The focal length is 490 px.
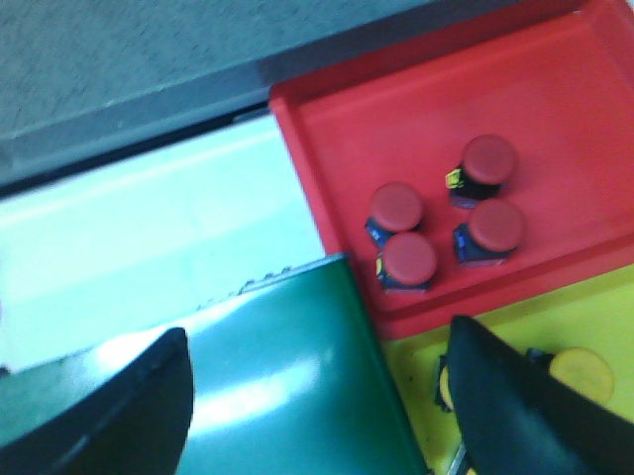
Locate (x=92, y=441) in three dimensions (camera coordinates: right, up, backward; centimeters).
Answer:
(-3.1, -3.0, -6.9)

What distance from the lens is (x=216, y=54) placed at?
372 millimetres

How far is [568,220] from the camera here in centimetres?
40.3

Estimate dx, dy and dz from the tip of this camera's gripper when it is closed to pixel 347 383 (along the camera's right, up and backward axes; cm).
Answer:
(1.9, -7.1, -20.3)

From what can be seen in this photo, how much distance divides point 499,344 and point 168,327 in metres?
0.279

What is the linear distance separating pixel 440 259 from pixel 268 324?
6.15 inches

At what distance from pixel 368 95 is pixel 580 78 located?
7.42 inches

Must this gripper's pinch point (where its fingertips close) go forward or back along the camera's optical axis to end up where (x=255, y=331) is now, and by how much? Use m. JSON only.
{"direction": "forward", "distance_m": 0.217}

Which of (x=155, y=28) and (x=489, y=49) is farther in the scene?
(x=489, y=49)

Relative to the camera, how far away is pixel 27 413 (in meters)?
0.329

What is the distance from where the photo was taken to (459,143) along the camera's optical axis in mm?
431

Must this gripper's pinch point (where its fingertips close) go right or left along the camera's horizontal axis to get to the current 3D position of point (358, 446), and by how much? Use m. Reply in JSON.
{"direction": "right", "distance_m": 0.025}

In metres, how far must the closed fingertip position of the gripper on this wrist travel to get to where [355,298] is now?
0.222

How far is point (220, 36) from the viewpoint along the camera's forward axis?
1.236 feet

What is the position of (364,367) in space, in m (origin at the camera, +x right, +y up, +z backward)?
(0.033, -0.093, -0.322)

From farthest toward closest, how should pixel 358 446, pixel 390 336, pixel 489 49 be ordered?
pixel 489 49, pixel 390 336, pixel 358 446

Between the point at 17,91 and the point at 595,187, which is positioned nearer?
the point at 17,91

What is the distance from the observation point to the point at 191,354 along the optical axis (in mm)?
332

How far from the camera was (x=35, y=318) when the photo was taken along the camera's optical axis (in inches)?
16.60

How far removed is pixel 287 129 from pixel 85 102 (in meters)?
0.158

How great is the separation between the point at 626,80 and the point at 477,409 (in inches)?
17.63

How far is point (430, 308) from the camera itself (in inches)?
14.60

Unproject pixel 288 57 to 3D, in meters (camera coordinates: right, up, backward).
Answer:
(-0.020, 0.130, -0.378)

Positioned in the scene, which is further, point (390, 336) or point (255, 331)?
point (390, 336)

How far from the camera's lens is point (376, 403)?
0.315m

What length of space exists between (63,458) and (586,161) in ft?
1.466

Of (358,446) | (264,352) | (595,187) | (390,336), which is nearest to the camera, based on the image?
(358,446)
